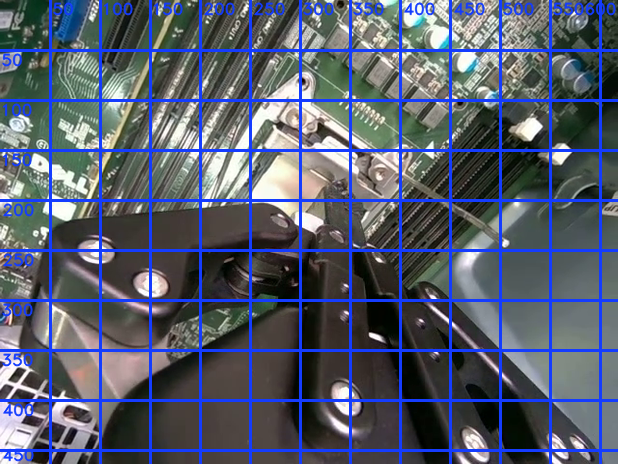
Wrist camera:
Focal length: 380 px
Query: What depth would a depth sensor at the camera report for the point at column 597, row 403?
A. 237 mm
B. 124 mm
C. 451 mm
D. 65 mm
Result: B. 124 mm
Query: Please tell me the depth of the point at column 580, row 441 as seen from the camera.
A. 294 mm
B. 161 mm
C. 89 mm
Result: C. 89 mm
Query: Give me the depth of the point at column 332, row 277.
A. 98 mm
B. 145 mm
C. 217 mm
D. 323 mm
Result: A. 98 mm
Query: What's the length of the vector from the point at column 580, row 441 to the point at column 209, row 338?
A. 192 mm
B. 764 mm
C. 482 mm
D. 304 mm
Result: A. 192 mm
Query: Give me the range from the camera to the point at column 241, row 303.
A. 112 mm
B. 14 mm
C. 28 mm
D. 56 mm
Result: A. 112 mm
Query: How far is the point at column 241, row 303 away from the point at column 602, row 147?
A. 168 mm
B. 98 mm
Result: A. 168 mm
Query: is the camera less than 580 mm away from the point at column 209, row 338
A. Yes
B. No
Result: A. Yes
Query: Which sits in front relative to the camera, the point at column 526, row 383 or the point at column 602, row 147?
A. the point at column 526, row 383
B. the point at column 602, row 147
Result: A. the point at column 526, row 383
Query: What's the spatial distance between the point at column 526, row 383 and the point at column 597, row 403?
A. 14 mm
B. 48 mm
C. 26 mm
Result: B. 48 mm
